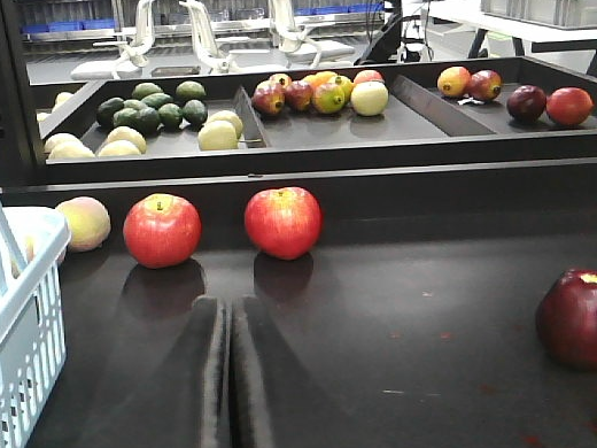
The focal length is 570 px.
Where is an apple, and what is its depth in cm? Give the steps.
Location: (162, 229)
Edges: (124, 239), (200, 220)
Size in the image = sqrt((200 - 124)^2 + (239 - 220)^2) = 78 px
Real size: about 9.7 cm
Depth = focal length * real size / size in the image = 570 * 9.7 / 78 = 70.9 cm
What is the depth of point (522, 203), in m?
0.81
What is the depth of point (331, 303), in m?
0.62
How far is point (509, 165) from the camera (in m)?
0.79
